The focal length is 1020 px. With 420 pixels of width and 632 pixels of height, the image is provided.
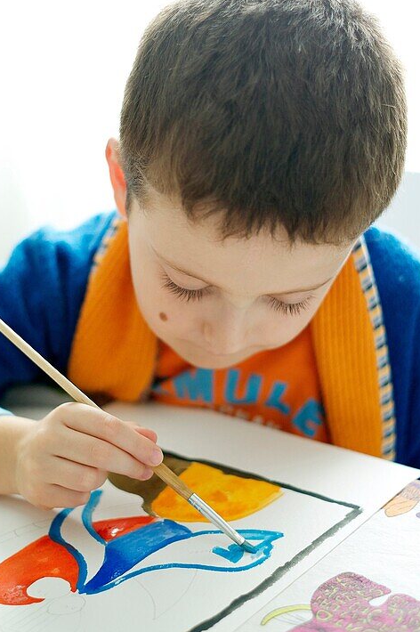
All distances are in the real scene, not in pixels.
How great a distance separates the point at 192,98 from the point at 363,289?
0.29m

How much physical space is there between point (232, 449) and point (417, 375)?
8.0 inches

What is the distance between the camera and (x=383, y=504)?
709mm

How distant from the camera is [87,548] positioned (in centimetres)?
66

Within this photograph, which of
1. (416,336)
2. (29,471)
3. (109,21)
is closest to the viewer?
(29,471)

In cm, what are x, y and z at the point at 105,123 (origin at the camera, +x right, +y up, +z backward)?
(-15, 27, -145)

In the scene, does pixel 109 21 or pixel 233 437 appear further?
pixel 109 21

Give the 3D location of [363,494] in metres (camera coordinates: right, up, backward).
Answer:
(0.11, -0.12, -0.72)

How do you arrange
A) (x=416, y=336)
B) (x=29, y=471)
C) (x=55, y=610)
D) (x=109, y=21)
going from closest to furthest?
(x=55, y=610), (x=29, y=471), (x=416, y=336), (x=109, y=21)

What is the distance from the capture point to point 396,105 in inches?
27.8

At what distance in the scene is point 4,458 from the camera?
75 centimetres

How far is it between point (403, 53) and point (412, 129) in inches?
3.3

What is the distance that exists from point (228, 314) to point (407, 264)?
246 mm

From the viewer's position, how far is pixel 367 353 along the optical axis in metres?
0.89

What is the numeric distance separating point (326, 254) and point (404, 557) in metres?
0.21

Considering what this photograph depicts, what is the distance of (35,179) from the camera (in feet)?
5.21

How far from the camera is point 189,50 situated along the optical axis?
68cm

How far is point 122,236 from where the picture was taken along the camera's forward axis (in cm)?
92

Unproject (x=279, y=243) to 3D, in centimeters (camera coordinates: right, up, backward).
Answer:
(5, 5, -68)

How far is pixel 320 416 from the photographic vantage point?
0.95 m

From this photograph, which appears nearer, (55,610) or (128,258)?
(55,610)

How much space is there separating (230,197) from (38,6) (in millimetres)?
919
